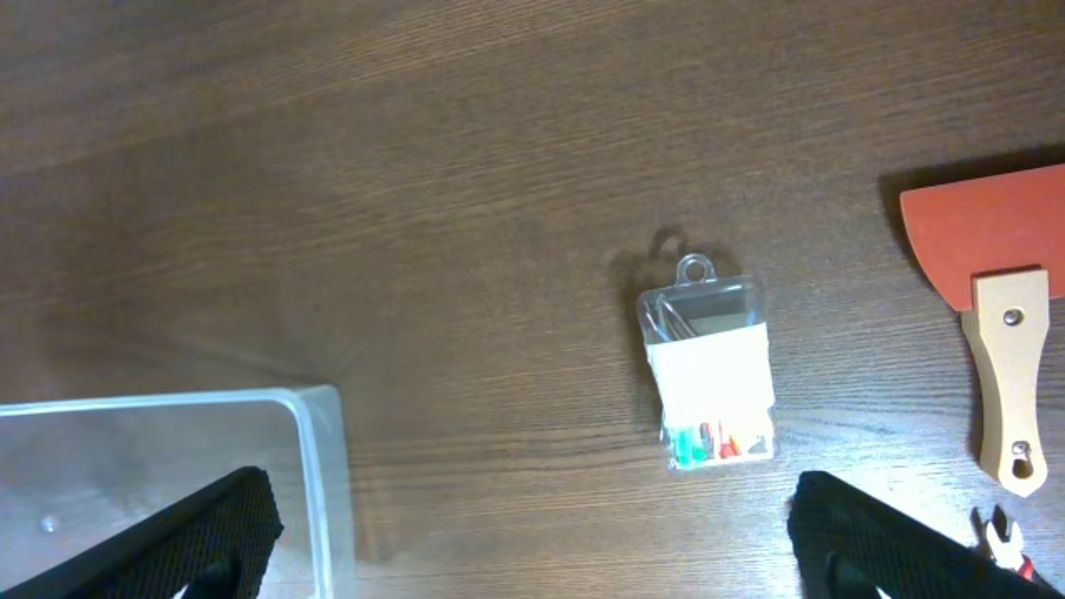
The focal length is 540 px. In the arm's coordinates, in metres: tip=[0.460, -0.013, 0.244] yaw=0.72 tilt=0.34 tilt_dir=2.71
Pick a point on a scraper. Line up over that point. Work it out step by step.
Scraper: at (985, 223)
Going straight down, the gripper lands at: (585, 306)
Error right in the picture ≈ 0.215 m
Error up in the picture ≈ 0.052 m
Picture right, in the arm's axes = (cos(yaw), sin(yaw)) = (cos(0.72), sin(0.72)) = (0.752, 0.659)
Picture up, in the arm's axes = (-sin(yaw), cos(yaw)) = (-0.659, 0.752)
Move = error right · picture right + error up · picture up = 0.215 · (0.752, 0.659) + 0.052 · (-0.659, 0.752) = (0.127, 0.181) m
New position = tip + move = (0.460, -0.013) + (0.127, 0.181) = (0.587, 0.168) m
Length of the move = √(0.127² + 0.181²) = 0.221 m
Lined up already (within 0.02 m)? 0.221 ≥ 0.02, so no
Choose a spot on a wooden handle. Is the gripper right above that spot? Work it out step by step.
Wooden handle: at (1007, 318)
Going straight down, the gripper lands at: (585, 306)
Error right in the picture ≈ 0.232 m
Error up in the picture ≈ 0.000 m
Picture right, in the arm's axes = (cos(yaw), sin(yaw)) = (cos(0.72), sin(0.72)) = (0.752, 0.659)
Picture up, in the arm's axes = (-sin(yaw), cos(yaw)) = (-0.659, 0.752)
Move = error right · picture right + error up · picture up = 0.232 · (0.752, 0.659) + 0.000 · (-0.659, 0.752) = (0.174, 0.153) m
New position = tip + move = (0.460, -0.013) + (0.174, 0.153) = (0.634, 0.140) m
Length of the move = √(0.174² + 0.153²) = 0.232 m
Lined up (within 0.02 m)? 0.232 ≥ 0.02, so no
